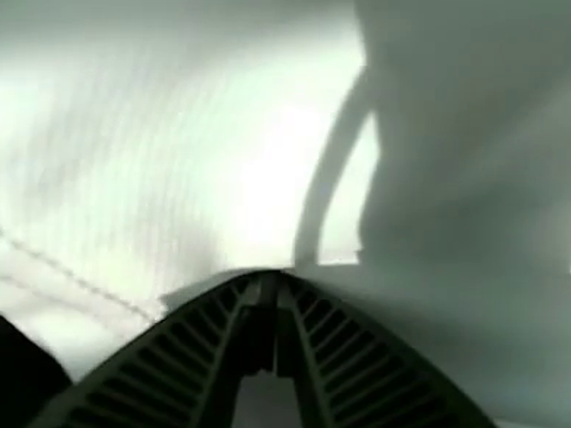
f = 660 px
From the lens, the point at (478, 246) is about 0.155 meters away.
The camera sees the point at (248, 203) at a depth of 0.153 meters.
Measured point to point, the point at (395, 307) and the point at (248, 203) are 0.044 meters apart.
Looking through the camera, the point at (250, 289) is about 0.153 meters away.
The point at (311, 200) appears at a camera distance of 0.152 meters.
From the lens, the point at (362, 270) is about 0.160 meters away.
